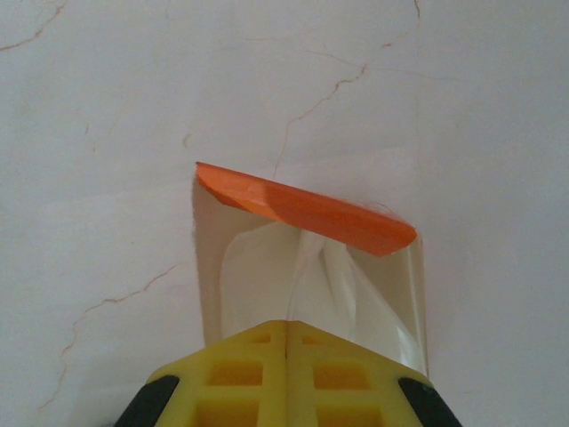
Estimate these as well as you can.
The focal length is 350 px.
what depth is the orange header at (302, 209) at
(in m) It's 0.077m away.
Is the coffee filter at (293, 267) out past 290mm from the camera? no
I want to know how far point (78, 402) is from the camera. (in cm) Looks like 21.1cm.
